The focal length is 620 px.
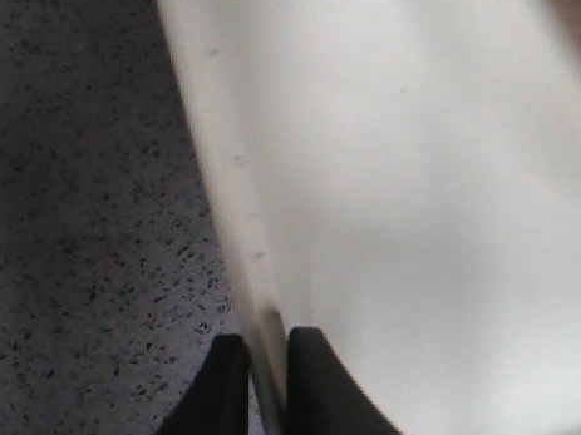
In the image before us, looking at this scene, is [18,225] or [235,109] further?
[18,225]

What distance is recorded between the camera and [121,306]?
204mm

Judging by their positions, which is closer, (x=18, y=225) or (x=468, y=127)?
(x=468, y=127)

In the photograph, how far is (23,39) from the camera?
0.204 meters

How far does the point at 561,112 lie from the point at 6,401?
0.184 meters

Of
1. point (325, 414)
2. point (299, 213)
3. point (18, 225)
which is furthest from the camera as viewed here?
point (18, 225)

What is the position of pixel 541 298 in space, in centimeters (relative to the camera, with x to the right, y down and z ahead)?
(5.8, 1.9, 14.7)

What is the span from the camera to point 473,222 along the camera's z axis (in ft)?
0.470

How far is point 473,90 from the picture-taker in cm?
14.7

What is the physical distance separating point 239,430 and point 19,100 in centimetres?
16.2

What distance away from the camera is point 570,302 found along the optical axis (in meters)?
0.150

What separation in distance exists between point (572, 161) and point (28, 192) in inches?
6.39

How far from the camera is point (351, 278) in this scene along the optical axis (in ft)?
0.419

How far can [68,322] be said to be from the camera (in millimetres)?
203

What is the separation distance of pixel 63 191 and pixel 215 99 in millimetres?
84

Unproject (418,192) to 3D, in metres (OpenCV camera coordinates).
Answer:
(0.028, -0.005, 0.136)

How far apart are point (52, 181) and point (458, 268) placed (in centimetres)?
13.5

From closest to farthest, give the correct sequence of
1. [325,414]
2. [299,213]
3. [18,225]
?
[325,414]
[299,213]
[18,225]

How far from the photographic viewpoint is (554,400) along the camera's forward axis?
137 mm

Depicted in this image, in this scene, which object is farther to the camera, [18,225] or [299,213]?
[18,225]

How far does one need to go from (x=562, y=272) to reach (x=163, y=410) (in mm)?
129

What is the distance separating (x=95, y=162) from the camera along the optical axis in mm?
206

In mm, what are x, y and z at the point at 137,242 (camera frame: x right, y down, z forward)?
(-52, 9, 207)
